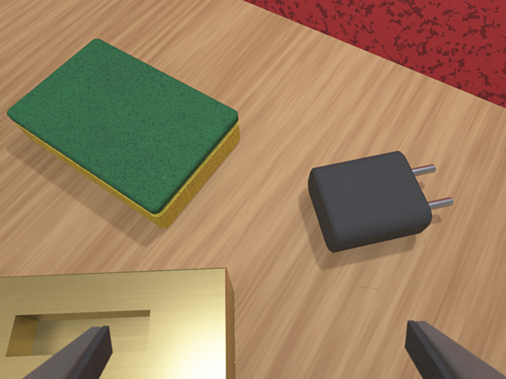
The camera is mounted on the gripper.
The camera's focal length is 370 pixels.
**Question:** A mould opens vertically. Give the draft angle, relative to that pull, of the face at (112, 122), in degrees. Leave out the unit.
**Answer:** 90

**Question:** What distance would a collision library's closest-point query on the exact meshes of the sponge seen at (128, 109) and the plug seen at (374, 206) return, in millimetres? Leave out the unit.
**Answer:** 46

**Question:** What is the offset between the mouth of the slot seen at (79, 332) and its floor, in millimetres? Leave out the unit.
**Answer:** 15

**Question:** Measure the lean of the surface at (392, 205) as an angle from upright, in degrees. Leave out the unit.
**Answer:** 90

